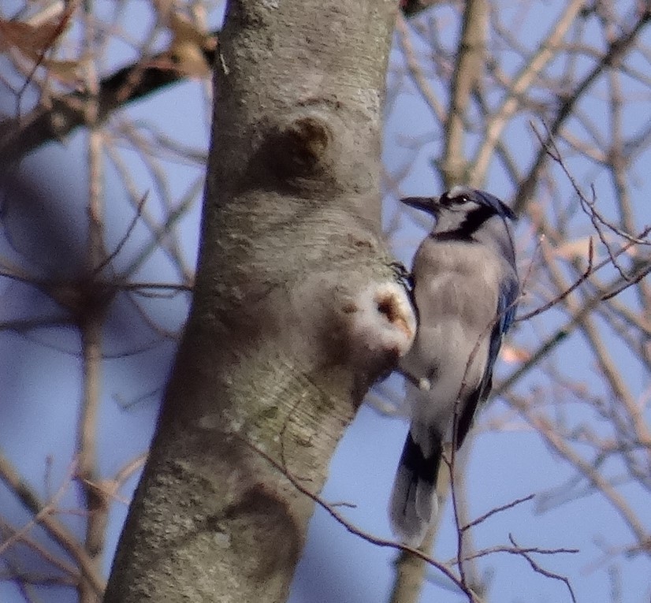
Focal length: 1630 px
the blue jay at column 452, row 338 range from camera	113.9 centimeters
the blue jay at column 452, row 338 longest dimension	25.5 centimeters
